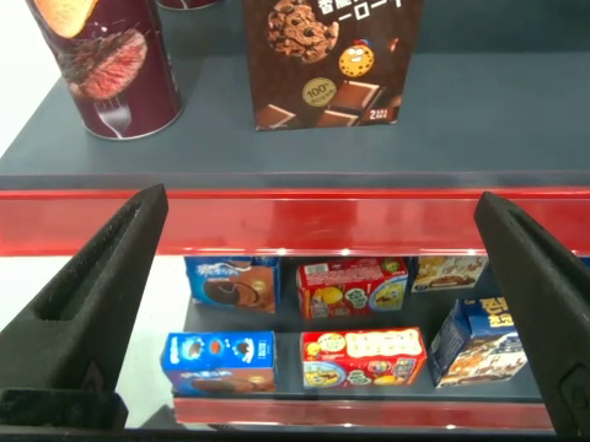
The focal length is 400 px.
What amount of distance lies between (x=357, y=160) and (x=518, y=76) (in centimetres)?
14.3

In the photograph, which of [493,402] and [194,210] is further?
[493,402]

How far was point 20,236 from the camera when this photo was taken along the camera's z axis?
237 millimetres

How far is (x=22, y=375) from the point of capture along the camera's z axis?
65 millimetres

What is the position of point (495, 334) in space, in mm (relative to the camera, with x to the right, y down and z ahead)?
(207, 117, 415)

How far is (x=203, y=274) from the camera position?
0.54 metres

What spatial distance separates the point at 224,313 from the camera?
22.73 inches

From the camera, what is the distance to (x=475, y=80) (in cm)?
27.0

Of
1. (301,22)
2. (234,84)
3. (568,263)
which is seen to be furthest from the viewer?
(234,84)

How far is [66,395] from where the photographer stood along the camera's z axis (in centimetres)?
6.5

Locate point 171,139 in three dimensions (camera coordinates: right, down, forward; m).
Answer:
(-0.075, -0.049, 0.241)

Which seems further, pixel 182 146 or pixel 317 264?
pixel 317 264

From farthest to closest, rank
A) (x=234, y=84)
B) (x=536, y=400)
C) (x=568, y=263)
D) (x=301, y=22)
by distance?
(x=536, y=400) → (x=234, y=84) → (x=301, y=22) → (x=568, y=263)

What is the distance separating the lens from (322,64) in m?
0.21

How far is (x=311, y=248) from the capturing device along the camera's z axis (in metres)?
0.23

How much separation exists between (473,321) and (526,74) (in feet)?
0.83

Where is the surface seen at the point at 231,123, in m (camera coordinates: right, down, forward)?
(-0.039, -0.061, 0.249)

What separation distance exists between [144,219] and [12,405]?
5.6cm

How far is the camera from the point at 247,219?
0.22m

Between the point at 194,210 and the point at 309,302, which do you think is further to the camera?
the point at 309,302

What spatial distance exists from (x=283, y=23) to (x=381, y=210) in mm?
106

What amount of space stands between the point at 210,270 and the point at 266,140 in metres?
0.34

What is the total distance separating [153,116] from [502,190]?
0.659 ft
